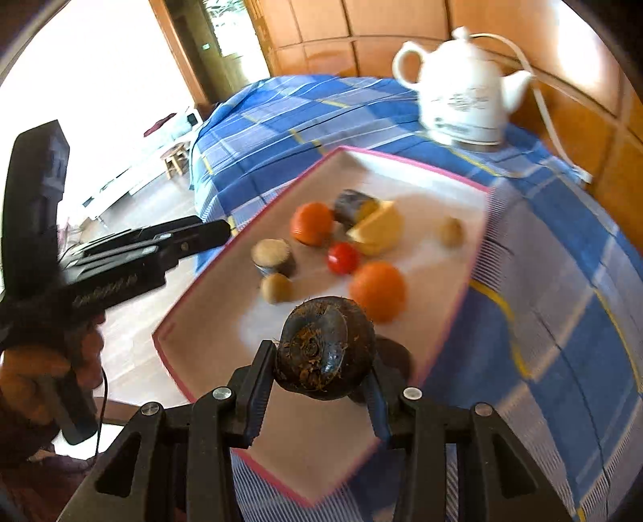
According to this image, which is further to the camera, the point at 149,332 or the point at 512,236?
the point at 149,332

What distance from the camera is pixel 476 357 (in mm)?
131

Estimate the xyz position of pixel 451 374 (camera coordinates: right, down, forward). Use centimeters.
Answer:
(8.7, 6.1, 13.5)

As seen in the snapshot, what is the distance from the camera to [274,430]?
148mm

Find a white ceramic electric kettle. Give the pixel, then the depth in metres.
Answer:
(466, 96), 0.213 metres

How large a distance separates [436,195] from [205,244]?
0.747ft

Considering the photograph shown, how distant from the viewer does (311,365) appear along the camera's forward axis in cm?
9.6

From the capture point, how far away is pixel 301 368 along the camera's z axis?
0.316 feet

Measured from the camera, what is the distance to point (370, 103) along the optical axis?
1.251 feet

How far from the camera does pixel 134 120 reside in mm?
1529

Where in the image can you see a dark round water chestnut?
(325, 347)

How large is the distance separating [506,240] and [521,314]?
0.068 metres

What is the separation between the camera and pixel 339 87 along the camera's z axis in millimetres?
547

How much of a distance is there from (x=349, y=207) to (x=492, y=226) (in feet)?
0.463

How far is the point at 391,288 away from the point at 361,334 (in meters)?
0.061

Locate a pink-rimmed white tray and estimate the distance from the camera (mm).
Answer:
(209,276), 211 mm

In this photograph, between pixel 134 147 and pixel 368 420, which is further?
pixel 134 147

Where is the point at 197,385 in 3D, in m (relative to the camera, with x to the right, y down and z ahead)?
(-0.097, 0.086, 0.172)

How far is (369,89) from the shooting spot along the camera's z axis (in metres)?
0.505
